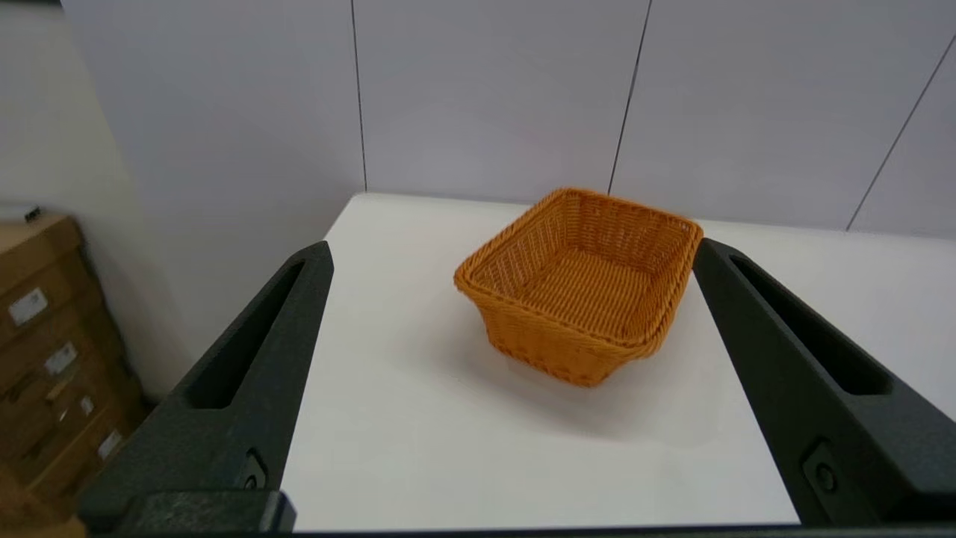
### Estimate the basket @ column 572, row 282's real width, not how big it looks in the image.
0.194 metres

